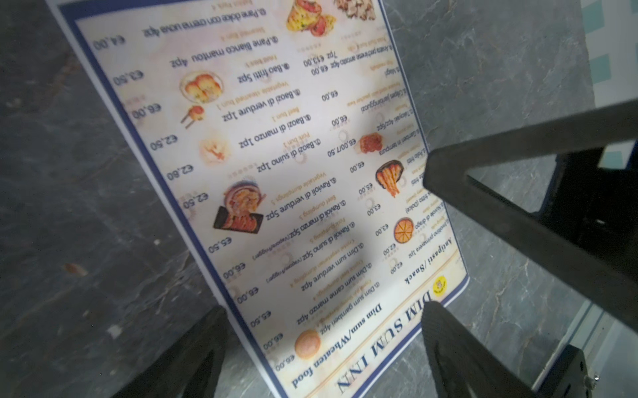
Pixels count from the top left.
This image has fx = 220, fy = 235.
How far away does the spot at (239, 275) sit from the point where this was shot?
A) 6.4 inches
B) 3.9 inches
B
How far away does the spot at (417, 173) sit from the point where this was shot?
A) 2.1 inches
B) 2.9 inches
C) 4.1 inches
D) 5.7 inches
D
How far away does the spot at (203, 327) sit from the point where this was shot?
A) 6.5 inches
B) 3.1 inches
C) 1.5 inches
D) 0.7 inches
B
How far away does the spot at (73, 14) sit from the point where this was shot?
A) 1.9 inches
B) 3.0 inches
B
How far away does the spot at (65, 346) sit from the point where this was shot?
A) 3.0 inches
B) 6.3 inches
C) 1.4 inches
A
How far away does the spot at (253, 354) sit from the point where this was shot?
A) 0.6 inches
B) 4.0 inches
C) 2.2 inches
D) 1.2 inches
B
